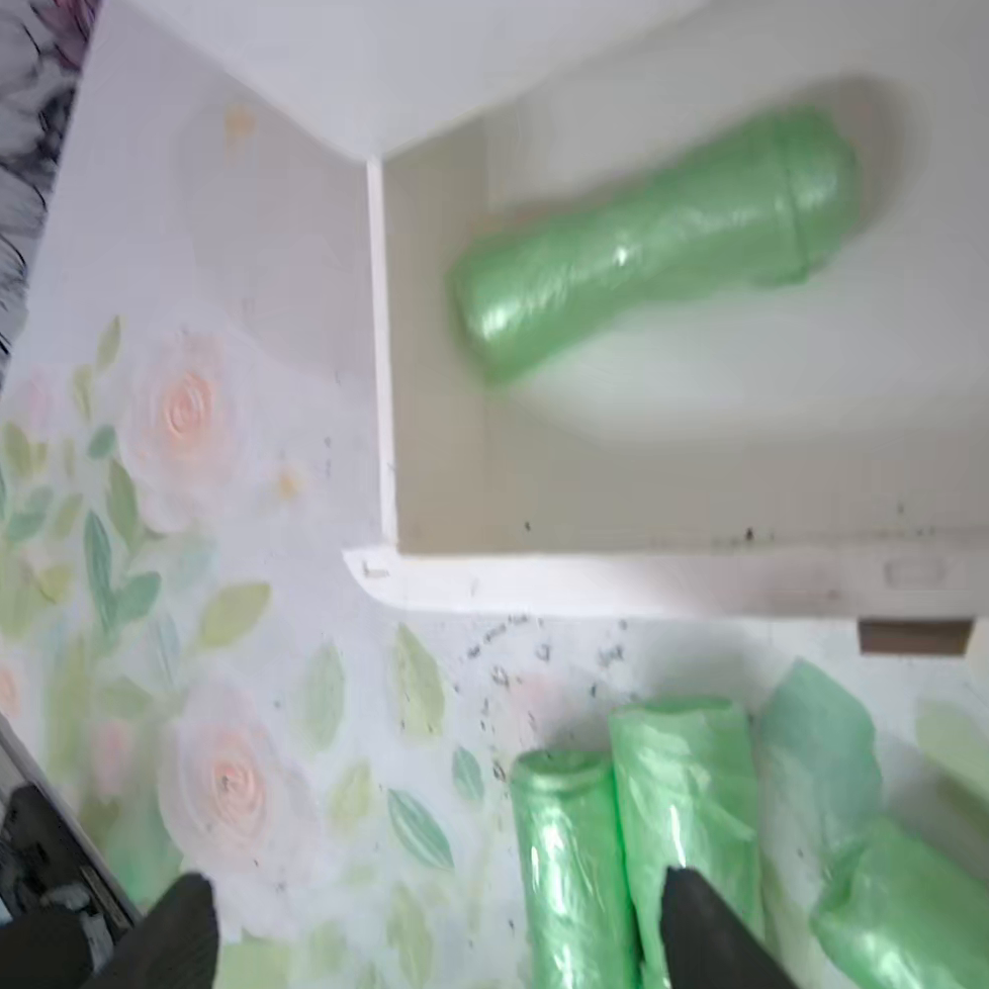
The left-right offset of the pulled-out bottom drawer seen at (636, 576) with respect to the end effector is 0.044 m to the right.
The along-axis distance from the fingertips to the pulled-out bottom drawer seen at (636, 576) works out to 0.067 m.
